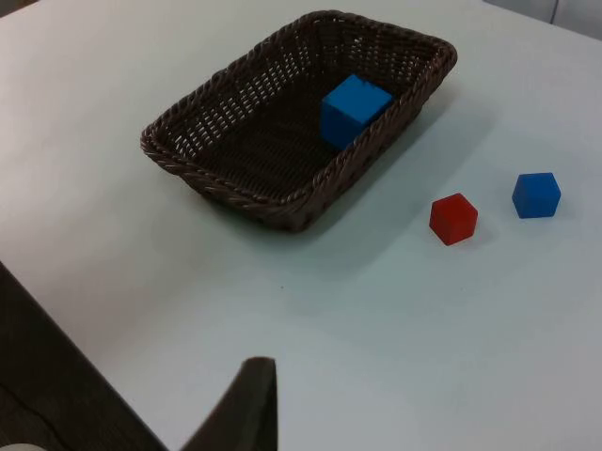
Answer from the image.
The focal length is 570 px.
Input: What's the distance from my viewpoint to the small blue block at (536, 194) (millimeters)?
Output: 498 millimetres
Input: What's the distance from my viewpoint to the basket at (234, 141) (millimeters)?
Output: 598 millimetres
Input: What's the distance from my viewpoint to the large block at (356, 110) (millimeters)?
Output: 534 millimetres
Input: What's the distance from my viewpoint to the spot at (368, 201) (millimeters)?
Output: 544 millimetres
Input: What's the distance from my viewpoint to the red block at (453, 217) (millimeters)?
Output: 486 millimetres
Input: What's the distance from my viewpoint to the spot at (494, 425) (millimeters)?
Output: 394 millimetres
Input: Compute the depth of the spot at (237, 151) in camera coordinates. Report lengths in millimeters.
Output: 588 millimetres
